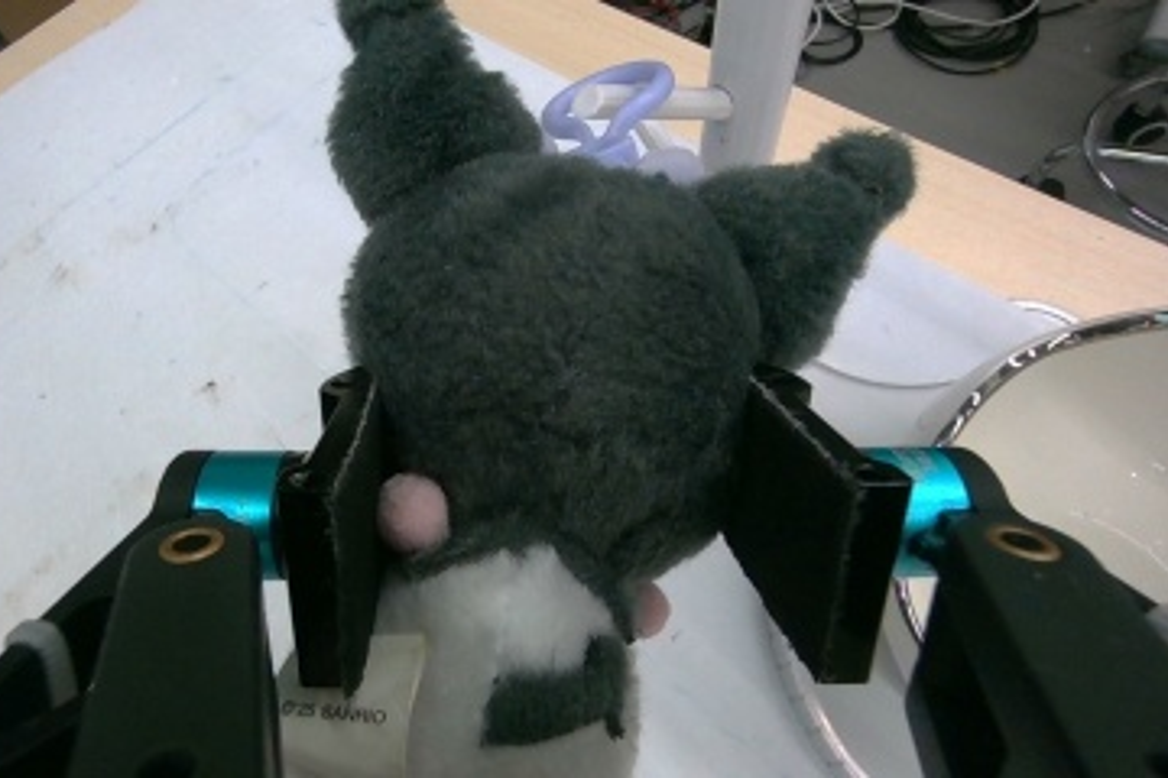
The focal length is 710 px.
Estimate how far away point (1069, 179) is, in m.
0.968
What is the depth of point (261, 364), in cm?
32.2
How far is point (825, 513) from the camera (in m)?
0.076
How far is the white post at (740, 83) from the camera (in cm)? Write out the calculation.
Physical size ≈ 1.8 cm
Endpoints: (712, 80), (789, 89)
Apparent size = sqrt((789 - 712)^2 + (89 - 80)^2) = 78 px
Depth = focal length * physical size / apparent size = 710 * 1.8 / 78 = 16.4 cm
